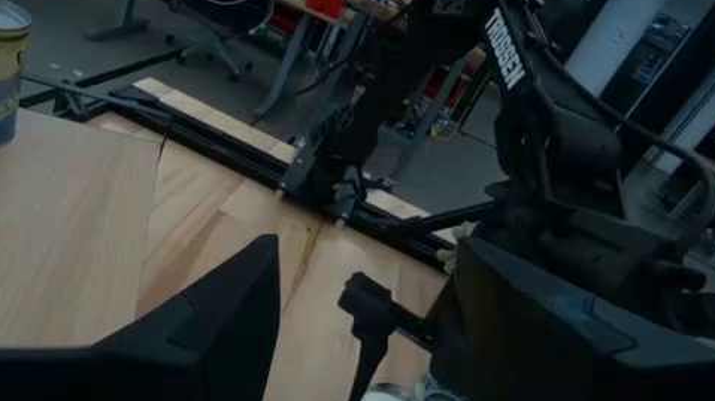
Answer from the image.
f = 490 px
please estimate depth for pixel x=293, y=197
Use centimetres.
Approximately 78.8 cm
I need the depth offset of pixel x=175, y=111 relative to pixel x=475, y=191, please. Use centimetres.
Approximately -293.0 cm
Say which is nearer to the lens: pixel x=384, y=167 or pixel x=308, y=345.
Pixel x=308, y=345
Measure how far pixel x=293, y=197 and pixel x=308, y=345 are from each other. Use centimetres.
Approximately 29.9 cm
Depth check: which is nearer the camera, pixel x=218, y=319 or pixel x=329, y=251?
Pixel x=218, y=319
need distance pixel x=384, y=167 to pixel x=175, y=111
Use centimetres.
Approximately 267.0 cm
